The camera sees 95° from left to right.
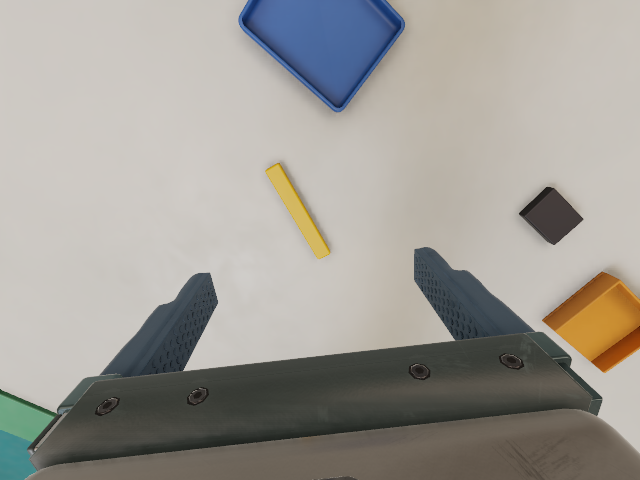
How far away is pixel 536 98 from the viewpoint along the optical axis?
0.25m

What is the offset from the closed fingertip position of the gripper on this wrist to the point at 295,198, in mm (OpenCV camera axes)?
(-19, -58, 105)

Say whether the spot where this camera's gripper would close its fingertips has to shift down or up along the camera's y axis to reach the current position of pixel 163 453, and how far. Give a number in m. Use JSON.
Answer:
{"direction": "down", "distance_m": 0.021}

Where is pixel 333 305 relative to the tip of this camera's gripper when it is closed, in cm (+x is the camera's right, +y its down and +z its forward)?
(1.8, 5.2, 15.7)

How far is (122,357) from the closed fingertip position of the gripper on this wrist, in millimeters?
92

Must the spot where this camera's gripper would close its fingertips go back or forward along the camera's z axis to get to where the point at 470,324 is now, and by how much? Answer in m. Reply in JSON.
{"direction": "back", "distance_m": 0.059}

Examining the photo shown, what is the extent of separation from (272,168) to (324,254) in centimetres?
9.5

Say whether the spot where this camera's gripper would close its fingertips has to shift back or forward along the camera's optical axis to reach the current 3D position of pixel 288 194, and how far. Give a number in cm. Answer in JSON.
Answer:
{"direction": "forward", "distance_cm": 10.3}

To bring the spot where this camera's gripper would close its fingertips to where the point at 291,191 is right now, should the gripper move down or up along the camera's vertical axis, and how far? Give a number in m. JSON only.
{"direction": "up", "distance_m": 0.064}

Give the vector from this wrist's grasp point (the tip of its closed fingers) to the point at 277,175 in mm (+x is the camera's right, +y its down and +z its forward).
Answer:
(-34, -77, 97)

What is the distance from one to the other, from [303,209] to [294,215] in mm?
10

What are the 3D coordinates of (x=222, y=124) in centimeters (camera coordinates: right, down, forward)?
(-8.3, -9.9, 25.0)

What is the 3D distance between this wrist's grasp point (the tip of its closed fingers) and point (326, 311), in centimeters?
17.0

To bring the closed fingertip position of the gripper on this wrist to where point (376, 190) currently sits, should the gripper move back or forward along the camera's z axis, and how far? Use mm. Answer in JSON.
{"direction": "forward", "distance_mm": 113}

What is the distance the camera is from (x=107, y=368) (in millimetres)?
96

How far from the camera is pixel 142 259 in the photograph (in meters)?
0.29

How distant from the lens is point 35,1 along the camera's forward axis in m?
0.22

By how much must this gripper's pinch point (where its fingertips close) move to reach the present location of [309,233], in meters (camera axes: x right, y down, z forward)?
(-0.007, -0.026, 0.117)

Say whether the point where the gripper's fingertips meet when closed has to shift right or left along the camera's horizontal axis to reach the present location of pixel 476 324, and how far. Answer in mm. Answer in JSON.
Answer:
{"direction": "right", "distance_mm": 57}
